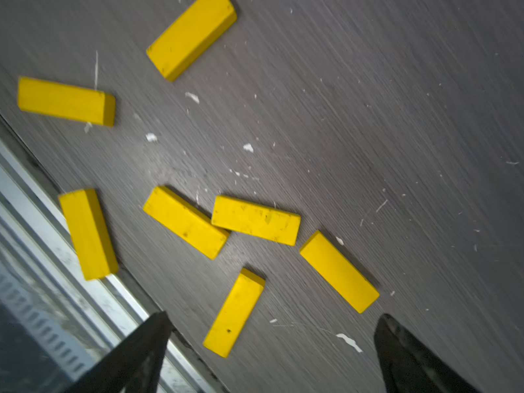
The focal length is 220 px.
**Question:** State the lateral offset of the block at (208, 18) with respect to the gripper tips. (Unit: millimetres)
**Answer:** Just about 71 millimetres left.

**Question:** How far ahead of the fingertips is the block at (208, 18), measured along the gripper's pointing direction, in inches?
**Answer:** Something like 8 inches.

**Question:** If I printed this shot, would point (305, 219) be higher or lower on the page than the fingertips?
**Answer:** Point (305, 219) is higher in the shot.

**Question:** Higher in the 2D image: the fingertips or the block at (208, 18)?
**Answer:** In the 2D image, the block at (208, 18) appears higher than the fingertips.

